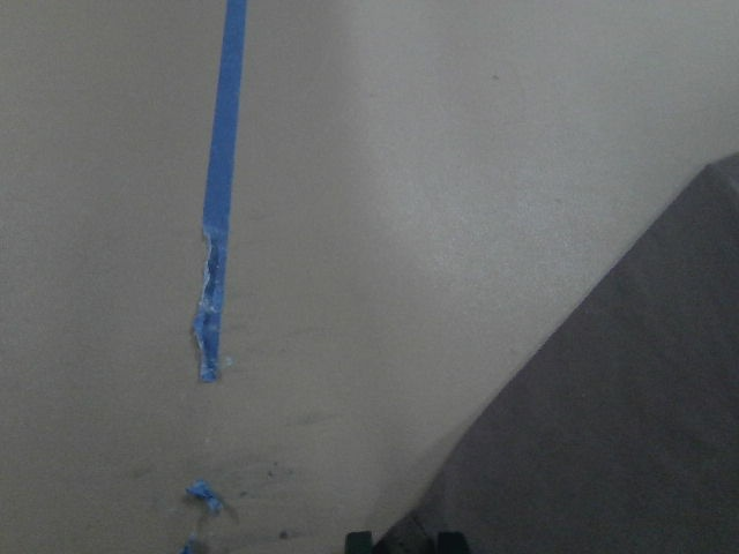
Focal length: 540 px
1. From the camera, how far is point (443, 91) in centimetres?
~24.4 centimetres
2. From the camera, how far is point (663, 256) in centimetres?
~21.1 centimetres
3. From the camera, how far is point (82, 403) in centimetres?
~17.0 centimetres
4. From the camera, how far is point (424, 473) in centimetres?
~16.7 centimetres
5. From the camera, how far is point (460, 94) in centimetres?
~24.4 centimetres
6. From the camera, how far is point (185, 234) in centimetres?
~20.1 centimetres
